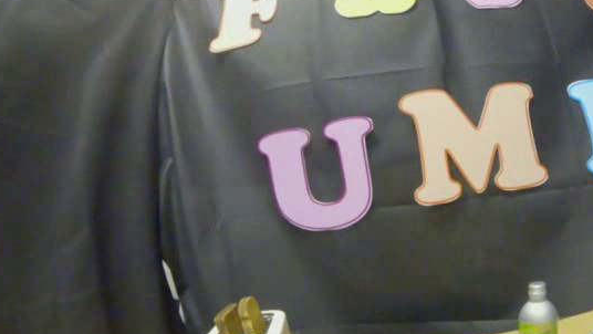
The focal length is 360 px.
Prompt: Which is closer to where the photo was taken from, the green can at (538, 325) or point (448, 267)?
Response: The green can at (538, 325).

Prompt: Which is nearer to us in this shot, point (237, 68) or point (95, 181)?
Response: Point (95, 181).

Prompt: Depth of point (539, 87) from the viewer, in mm? No need to be exact.
Response: 751 mm.

Prompt: how far away is point (478, 271) from the camera in this shot
(in mm) No need to be exact.
Response: 724 mm.

Prompt: How far away from the viewer does point (138, 268) sit, in mm? No need to be exact.
Response: 788 mm.

